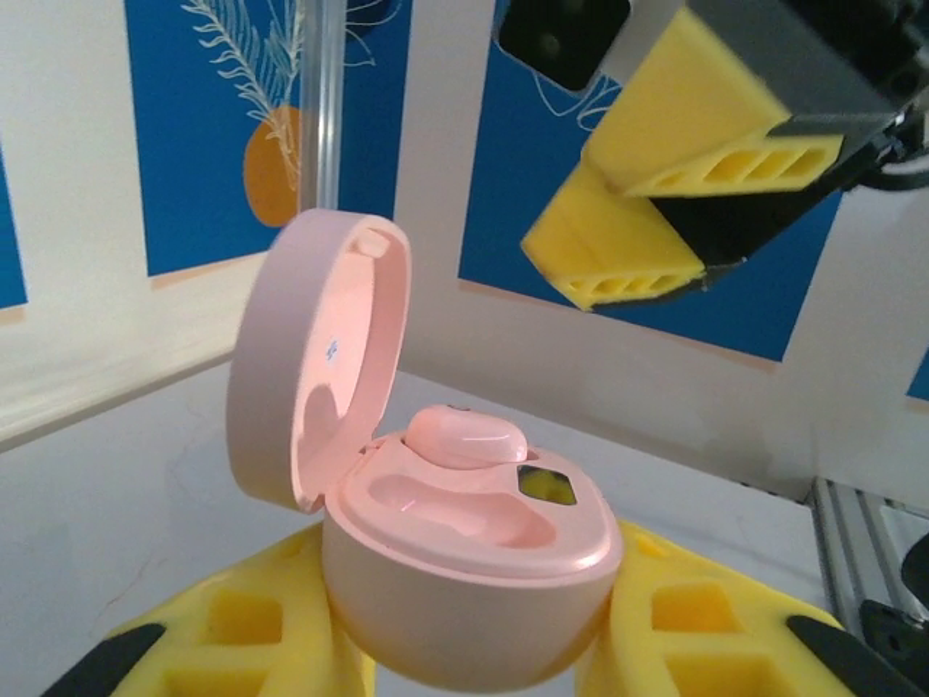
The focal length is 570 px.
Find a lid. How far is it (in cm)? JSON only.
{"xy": [321, 402], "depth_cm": 9.3}
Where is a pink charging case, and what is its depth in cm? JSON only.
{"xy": [469, 580], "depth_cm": 5.9}
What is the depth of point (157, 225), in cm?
62.8
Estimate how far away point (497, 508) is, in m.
0.076
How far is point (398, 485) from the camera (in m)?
0.078
